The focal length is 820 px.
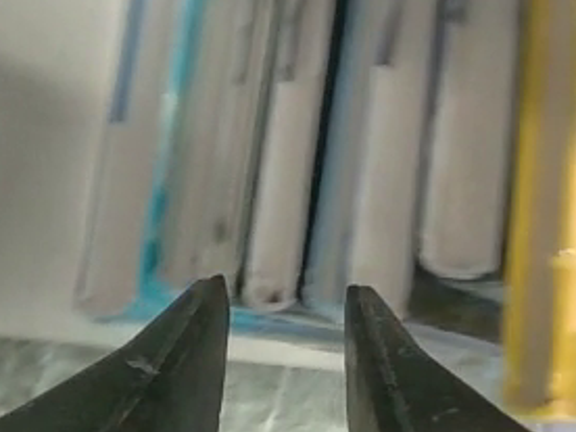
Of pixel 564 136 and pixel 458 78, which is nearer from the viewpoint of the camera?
pixel 564 136

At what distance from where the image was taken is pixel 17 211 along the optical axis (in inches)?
9.27

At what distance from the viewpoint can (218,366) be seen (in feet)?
0.44

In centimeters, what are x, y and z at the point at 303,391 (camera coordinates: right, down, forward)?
(0.9, 9.7, 45.3)

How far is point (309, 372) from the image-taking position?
45.8cm

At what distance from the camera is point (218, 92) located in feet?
0.78

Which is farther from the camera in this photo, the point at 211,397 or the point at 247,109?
the point at 247,109

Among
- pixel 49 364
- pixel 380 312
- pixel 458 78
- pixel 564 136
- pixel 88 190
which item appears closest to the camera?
pixel 380 312

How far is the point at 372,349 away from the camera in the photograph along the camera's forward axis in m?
0.11

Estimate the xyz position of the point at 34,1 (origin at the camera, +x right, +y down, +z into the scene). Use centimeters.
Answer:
(-7.4, -6.3, 23.9)

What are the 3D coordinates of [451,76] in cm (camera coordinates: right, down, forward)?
(3.9, -3.3, 19.2)

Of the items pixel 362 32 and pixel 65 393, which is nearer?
pixel 65 393

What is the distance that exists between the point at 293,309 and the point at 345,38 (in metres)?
0.07

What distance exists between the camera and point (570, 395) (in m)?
0.16

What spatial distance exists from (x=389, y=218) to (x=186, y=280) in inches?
2.61

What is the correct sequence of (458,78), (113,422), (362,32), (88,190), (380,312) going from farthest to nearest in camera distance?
(88,190) > (362,32) > (458,78) > (380,312) > (113,422)

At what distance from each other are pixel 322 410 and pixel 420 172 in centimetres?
30.1

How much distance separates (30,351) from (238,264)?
133 mm

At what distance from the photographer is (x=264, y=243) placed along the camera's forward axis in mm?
216

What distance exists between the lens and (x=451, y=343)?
0.695 feet

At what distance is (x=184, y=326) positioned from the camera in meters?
0.12

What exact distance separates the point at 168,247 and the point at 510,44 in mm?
112
